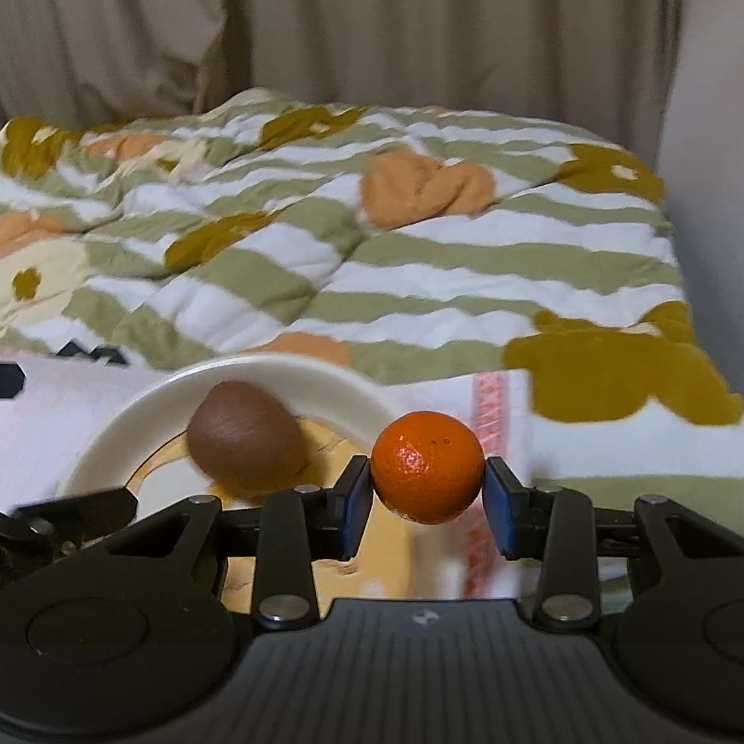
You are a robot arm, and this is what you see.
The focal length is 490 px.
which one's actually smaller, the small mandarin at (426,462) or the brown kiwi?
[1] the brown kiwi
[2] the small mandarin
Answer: [2] the small mandarin
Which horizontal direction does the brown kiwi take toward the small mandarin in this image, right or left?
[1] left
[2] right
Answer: [2] right
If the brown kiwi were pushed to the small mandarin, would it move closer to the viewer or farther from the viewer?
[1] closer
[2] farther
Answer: [1] closer
